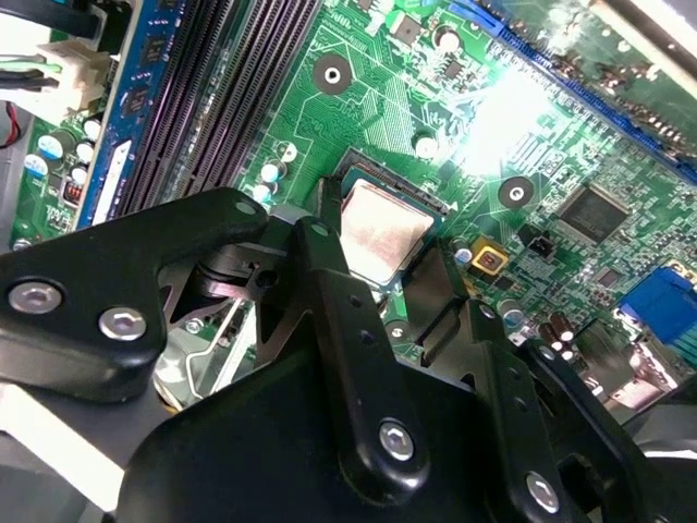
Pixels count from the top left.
In terms of distance to the camera, which is greater: point column 407, row 57 or point column 648, row 318? Point column 648, row 318
In terms of distance to the camera, which is greater: point column 664, row 501 or point column 639, row 159? Point column 639, row 159
In terms of distance to the camera, which is greater: point column 394, row 172 or point column 35, row 71? Point column 394, row 172
What's the z-distance of point column 191, row 180 from the camera? Approximately 5.9 inches
